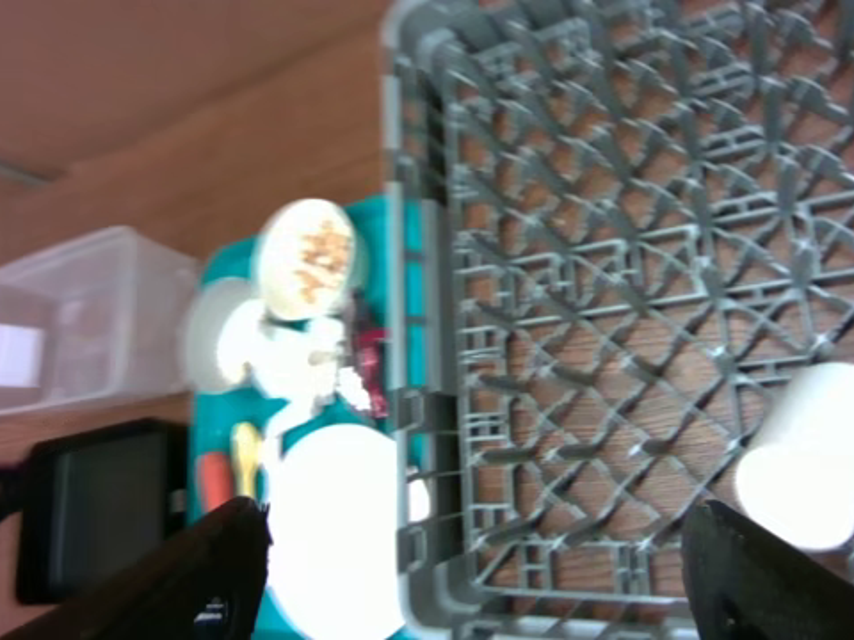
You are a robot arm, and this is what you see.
- the white cup near 840,445 offset from gripper (L/R): 6.9 inches right
- TCP advance needed to reach the white cup near 840,445: 6.0 inches
